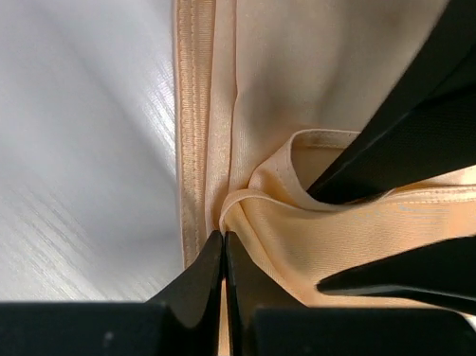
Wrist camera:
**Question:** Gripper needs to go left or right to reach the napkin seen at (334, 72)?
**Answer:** right

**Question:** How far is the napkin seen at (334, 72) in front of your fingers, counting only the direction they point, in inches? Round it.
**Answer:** approx. 2 inches

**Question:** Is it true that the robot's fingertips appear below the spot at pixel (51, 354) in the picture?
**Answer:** no

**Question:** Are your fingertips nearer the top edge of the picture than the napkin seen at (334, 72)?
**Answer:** no

